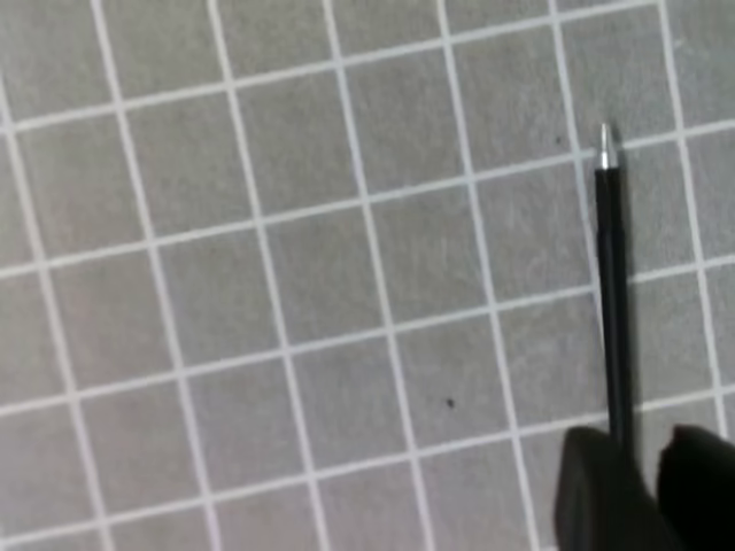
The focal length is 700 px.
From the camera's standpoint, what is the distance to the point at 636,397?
0.268m

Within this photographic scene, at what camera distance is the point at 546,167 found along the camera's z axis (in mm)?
253

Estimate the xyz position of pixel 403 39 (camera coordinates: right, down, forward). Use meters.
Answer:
(0.017, -0.089, 0.244)

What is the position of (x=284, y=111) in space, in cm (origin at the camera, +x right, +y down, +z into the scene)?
(-2.5, -6.4, 24.5)

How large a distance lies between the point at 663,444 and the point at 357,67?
0.183 meters

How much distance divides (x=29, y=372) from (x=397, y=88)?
0.165 meters

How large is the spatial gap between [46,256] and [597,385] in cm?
20.6

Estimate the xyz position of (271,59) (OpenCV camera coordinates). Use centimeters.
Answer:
(-2.9, -8.2, 24.2)

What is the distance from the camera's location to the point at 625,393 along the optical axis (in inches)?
10.40

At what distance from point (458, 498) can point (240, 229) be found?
0.430 feet

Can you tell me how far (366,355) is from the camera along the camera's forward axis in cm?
25.9

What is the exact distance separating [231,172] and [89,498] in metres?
0.132

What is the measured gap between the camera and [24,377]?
0.252m

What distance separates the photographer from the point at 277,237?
0.823 feet

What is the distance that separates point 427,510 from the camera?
10.56 inches

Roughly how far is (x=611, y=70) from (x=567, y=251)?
66 millimetres

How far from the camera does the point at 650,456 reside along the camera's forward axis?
272 mm

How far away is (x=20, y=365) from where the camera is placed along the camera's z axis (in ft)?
0.823
